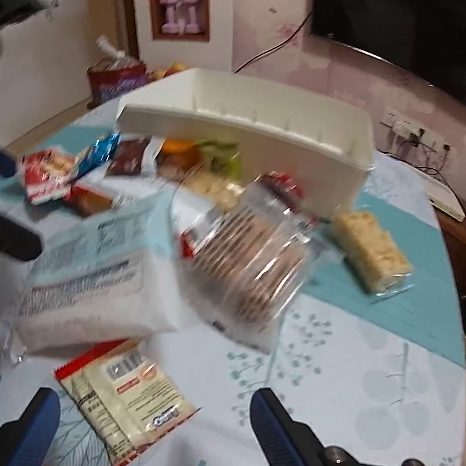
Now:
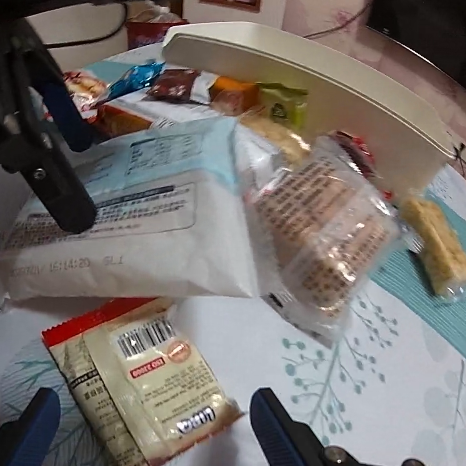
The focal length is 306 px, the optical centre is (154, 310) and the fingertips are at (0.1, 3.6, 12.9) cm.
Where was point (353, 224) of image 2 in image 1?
[270, 258]
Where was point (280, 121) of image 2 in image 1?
[219, 172]
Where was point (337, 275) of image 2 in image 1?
[259, 301]
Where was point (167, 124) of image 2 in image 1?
[124, 200]
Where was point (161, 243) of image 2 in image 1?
[123, 303]
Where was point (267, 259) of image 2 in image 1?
[205, 298]
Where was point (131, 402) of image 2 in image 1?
[119, 409]
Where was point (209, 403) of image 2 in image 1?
[172, 404]
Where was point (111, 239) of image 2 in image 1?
[91, 303]
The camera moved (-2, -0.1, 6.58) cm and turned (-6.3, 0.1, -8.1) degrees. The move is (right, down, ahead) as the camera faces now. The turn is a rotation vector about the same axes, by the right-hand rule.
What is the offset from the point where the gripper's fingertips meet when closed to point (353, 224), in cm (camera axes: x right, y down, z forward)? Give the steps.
In image 1: (270, 258)
Lens distortion: too large to triangulate
Estimated depth ≈ 13.8 cm
Right of the camera ≈ 11.0 cm
Down from the camera ≈ -4.7 cm
From the fingertips = (right, down, depth) - fingertips = (11.0, -4.7, 13.8) - (0.1, 3.6, 12.9) = (10.9, -8.3, 0.9) cm
If I closed now, would that point be between the fingertips? no
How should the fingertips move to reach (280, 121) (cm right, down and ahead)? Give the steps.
In image 1: (219, 172)
Lens distortion: too large to triangulate
Estimated depth ≈ 21.7 cm
Right of the camera ≈ 11.2 cm
Down from the camera ≈ -16.8 cm
From the fingertips = (right, down, depth) - fingertips = (11.2, -16.8, 21.7) - (0.1, 3.6, 12.9) = (11.1, -20.4, 8.8) cm
If I closed now, would that point be between the fingertips? no
